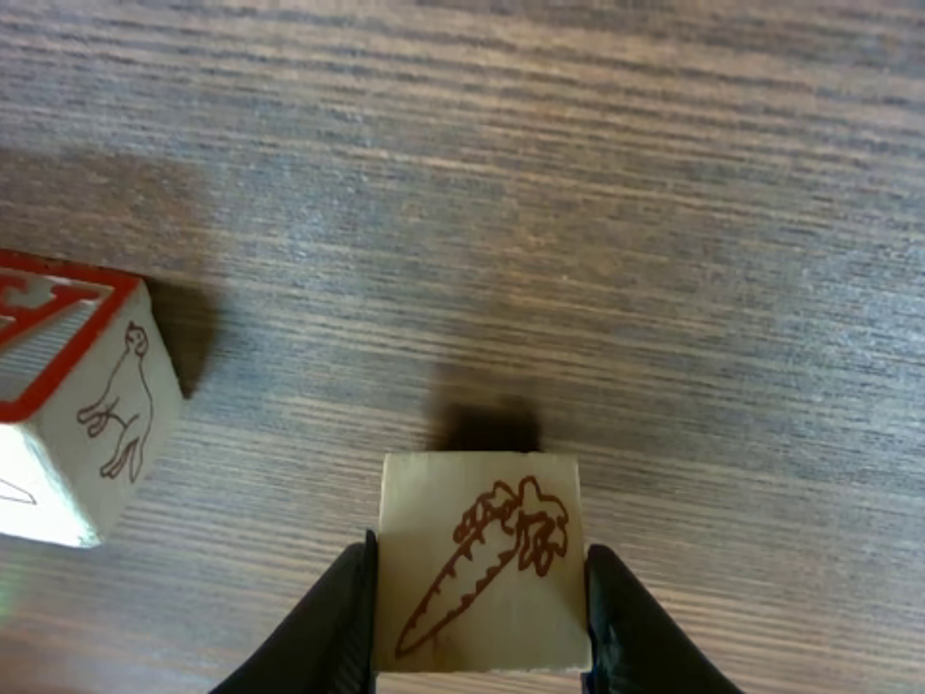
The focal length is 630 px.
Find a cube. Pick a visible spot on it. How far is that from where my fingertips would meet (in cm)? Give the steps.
Where the fingertips would meet: at (482, 574), depth ≈ 9.5 cm
Cube: at (29, 394), depth ≈ 7.6 cm
Forward = object depth - fingertip depth = 7.6 - 9.5 = -1.9 cm
Right of the fingertips ≈ -5.6 cm
Down from the fingertips ≈ -2.9 cm
Total distance = sqrt(forward^2 + right^2 + down^2) = sqrt((-1.9)^2 + (-5.6)^2 + (-2.9)^2) = 6.6 cm
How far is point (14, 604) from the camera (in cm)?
20.4
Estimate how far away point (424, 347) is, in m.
0.096
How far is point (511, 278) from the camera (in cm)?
8.5
